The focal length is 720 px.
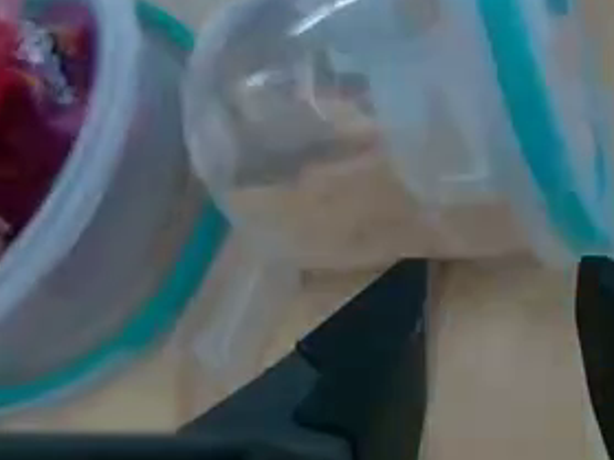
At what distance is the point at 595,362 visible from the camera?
0.09m

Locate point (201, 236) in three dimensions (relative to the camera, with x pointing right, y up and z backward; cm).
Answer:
(-3.5, -0.2, -26.1)

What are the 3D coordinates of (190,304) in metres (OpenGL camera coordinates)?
(-0.039, -0.025, -0.263)

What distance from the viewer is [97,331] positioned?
249 millimetres

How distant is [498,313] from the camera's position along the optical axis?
0.24m

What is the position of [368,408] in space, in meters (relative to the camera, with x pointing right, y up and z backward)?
(0.006, -0.015, -0.063)

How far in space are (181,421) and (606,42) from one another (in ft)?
0.65

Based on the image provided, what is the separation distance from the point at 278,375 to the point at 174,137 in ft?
0.67

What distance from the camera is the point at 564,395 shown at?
22.4 cm

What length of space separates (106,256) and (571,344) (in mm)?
150

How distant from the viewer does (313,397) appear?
66 millimetres

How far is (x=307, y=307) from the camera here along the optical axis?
258 mm

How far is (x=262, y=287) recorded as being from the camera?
26.6 centimetres

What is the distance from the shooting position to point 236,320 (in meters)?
0.26

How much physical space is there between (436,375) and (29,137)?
0.481 feet

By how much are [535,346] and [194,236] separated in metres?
0.12

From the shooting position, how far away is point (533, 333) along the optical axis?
23.3 cm

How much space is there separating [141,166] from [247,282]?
56mm
